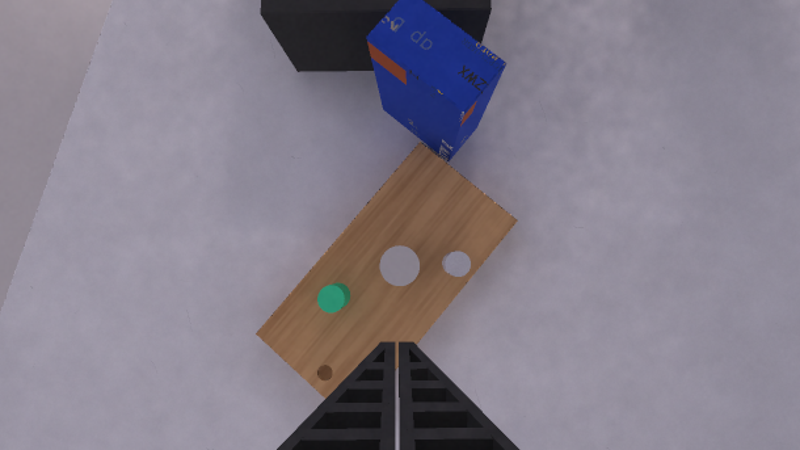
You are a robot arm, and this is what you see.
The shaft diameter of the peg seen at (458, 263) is 0.012m.
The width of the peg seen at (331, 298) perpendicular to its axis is 0.014m.
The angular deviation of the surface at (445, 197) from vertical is 90 degrees.
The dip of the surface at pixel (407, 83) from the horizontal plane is 90 degrees.
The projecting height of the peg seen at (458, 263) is 0.029m.
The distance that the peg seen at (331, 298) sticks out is 0.021m.
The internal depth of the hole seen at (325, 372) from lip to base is 0.004m.
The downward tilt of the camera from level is 86 degrees.
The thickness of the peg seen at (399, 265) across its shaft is 0.021m.
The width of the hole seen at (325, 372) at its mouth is 0.008m.
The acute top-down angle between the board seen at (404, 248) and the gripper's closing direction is 49 degrees.
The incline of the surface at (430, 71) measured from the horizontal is 0 degrees.
